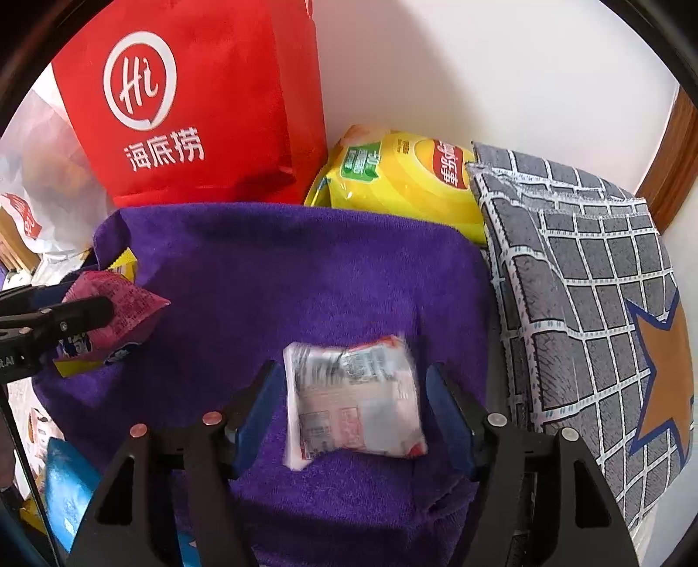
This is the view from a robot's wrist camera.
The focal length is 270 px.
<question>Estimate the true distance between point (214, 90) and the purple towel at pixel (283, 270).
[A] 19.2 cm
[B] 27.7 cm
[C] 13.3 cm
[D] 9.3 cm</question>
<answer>C</answer>
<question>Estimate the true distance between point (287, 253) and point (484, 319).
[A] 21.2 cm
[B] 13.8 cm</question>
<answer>B</answer>
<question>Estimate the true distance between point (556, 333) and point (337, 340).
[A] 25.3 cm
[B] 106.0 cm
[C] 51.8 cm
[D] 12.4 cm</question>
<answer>D</answer>
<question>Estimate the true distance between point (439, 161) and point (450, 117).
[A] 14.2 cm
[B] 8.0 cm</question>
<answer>B</answer>
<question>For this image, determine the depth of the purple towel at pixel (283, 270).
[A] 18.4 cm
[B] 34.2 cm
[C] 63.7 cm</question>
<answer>A</answer>
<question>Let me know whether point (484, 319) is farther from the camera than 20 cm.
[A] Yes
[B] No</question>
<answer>B</answer>
